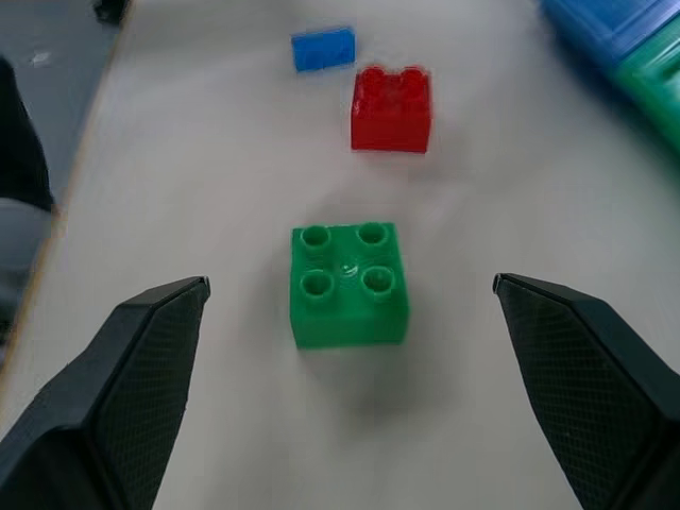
Edge to edge, how wide is the red block at [393, 101]?
The breadth of the red block at [393, 101] is about 3.1 centimetres.
If I'm looking through this camera, how far away is the blue block at [317, 50]?
From where the picture was taken, the blue block at [317, 50] is about 20.8 centimetres away.
Check the length of the blue block at [317, 50].
The physical length of the blue block at [317, 50] comes to roughly 3.1 centimetres.
Can you estimate how far the red block at [393, 101] is from the blue block at [317, 50]?
The real-world distance between the blue block at [317, 50] and the red block at [393, 101] is approximately 6.5 centimetres.
